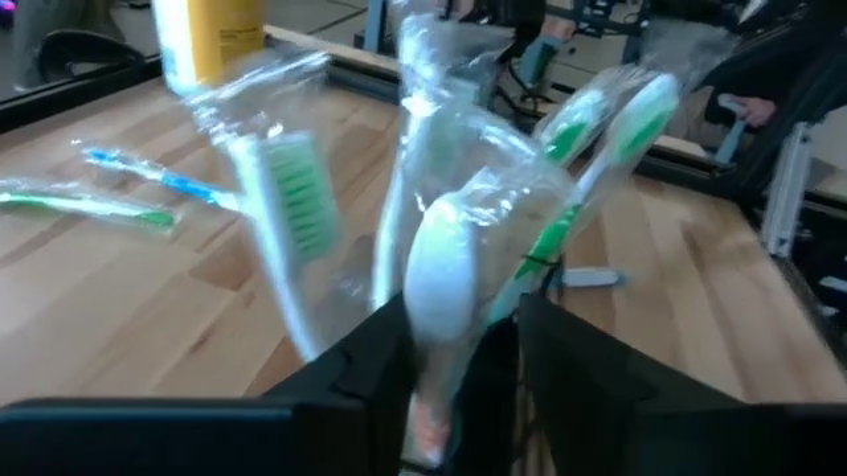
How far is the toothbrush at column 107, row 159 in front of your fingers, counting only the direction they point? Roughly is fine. Close to 27 cm.
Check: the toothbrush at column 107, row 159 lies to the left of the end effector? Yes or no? yes
